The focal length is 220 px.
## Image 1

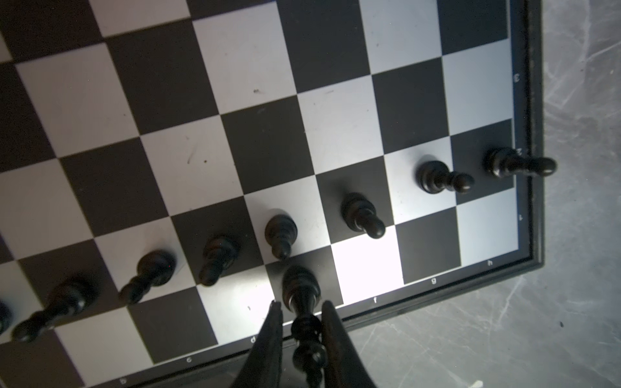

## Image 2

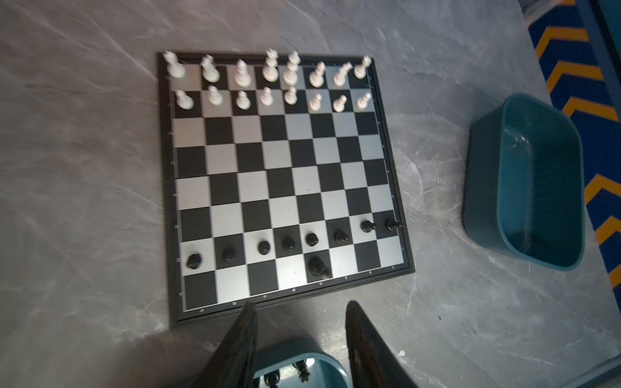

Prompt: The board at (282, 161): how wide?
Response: About 0.313 metres

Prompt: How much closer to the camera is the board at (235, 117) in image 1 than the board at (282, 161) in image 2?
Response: 0.196 metres

